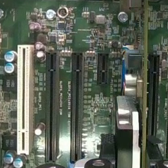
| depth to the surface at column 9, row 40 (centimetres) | 22.5 |
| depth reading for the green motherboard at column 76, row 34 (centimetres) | 22.1 |
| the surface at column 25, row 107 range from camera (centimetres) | 22.2 |
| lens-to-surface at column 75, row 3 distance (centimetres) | 21.8 |
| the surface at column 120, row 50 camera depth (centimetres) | 22.1 |
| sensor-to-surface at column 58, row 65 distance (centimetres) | 22.4 |
